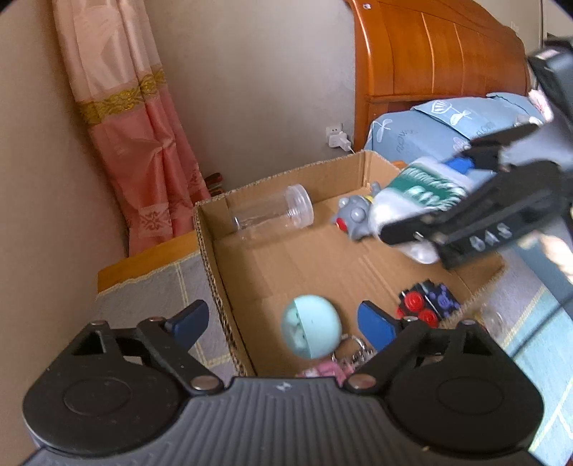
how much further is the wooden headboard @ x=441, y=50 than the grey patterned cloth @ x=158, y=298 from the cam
about 49.3 centimetres
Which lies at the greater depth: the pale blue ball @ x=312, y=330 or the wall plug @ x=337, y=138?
the wall plug
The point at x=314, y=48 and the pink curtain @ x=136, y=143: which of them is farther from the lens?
the point at x=314, y=48
